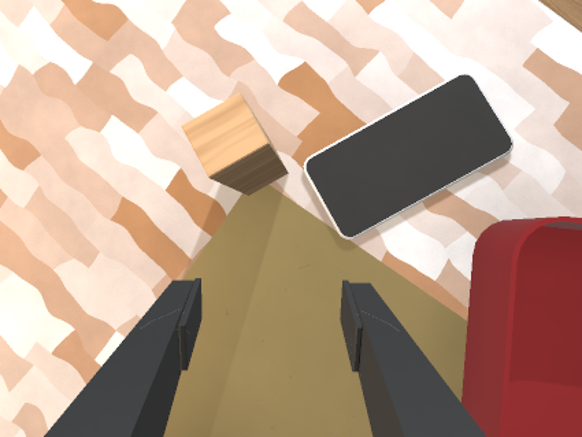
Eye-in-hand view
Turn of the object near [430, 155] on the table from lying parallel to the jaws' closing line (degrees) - 30 degrees
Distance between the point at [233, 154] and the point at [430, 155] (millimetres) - 184 millimetres
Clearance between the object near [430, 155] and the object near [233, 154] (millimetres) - 13 millimetres
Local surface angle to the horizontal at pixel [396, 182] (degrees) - 0 degrees
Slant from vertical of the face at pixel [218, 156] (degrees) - 90 degrees
